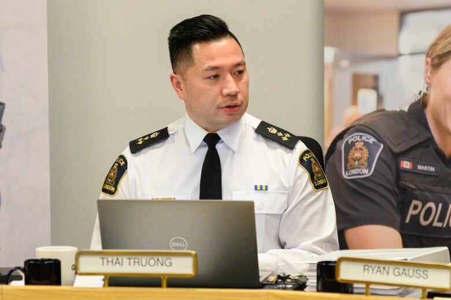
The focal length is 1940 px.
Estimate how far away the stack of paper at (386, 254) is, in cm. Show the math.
Edge pixels: (308, 264), (450, 260)
Physical size ≈ 32.9 cm
Size in the image = sqrt((450 - 308)^2 + (264 - 260)^2) = 142 px
Distance from the camera = focal length * physical size / size in the image = 1940 * 32.9 / 142 = 449.5 cm
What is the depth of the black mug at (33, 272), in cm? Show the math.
Edge pixels: (6, 274), (61, 273)
Physical size ≈ 12.3 cm
Size in the image = sqrt((61 - 6)^2 + (274 - 273)^2) = 55 px
Distance from the camera = focal length * physical size / size in the image = 1940 * 12.3 / 55 = 433.9 cm
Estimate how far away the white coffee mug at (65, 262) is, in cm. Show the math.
Edge pixels: (35, 251), (77, 251)
Physical size ≈ 10.2 cm
Size in the image = 77 - 35 = 42 px
Distance from the camera = focal length * physical size / size in the image = 1940 * 10.2 / 42 = 471.1 cm
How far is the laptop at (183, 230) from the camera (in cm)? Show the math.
Edge pixels: (101, 244), (257, 244)
Physical size ≈ 35.4 cm
Size in the image = 257 - 101 = 156 px
Distance from the camera = focal length * physical size / size in the image = 1940 * 35.4 / 156 = 440.2 cm
